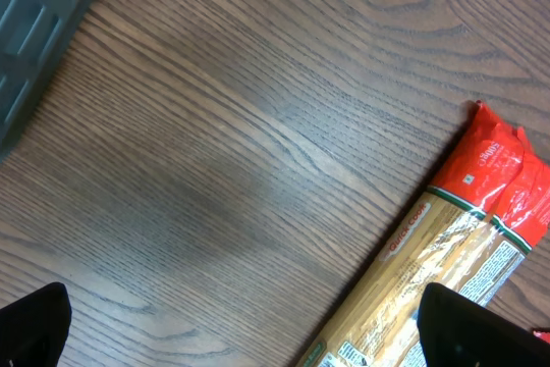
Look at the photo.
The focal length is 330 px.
Which way should the end effector shift to line up with the pasta package at (488,205), left or right?
right
Distance the end effector must still advance to draw even with the pasta package at (488,205)? Roughly is fine.
119 mm
